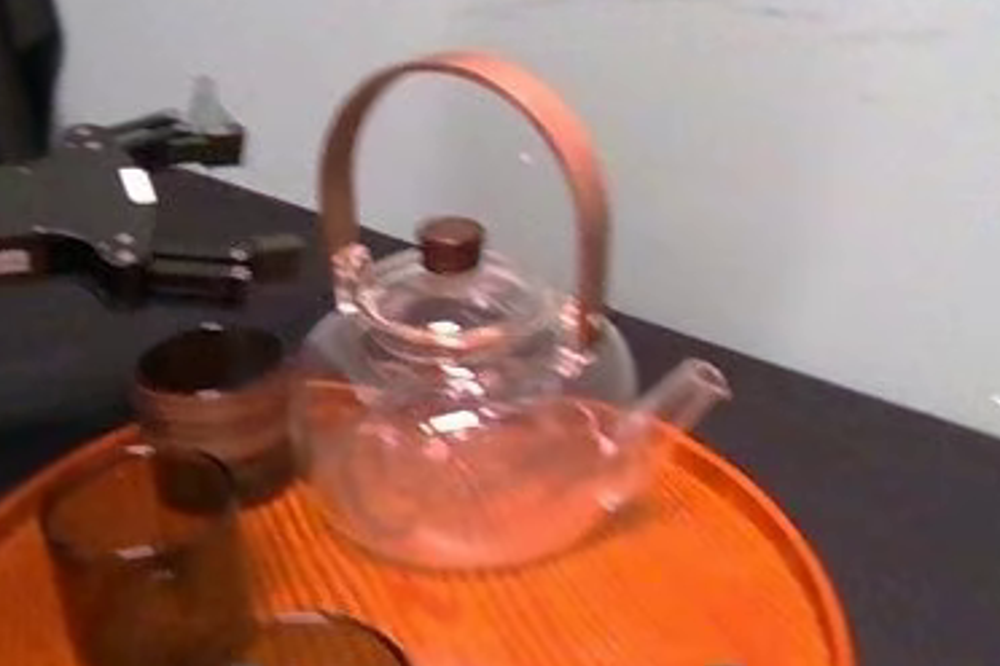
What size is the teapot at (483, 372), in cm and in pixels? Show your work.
Physical size ~ 19.2 cm
Edge pixels: (338, 108), (576, 541)
Apparent size = sqrt((576 - 338)**2 + (541 - 108)**2) = 494 px
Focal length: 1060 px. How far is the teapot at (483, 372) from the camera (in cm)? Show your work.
Distance = focal length * physical size / apparent size = 1060 * 19.2 / 494 = 41.2 cm
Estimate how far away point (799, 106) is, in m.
0.517
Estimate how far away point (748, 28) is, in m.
0.521
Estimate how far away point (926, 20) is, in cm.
45.8
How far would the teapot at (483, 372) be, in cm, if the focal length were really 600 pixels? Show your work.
Distance = focal length * physical size / apparent size = 600 * 19.2 / 494 = 23.3 cm
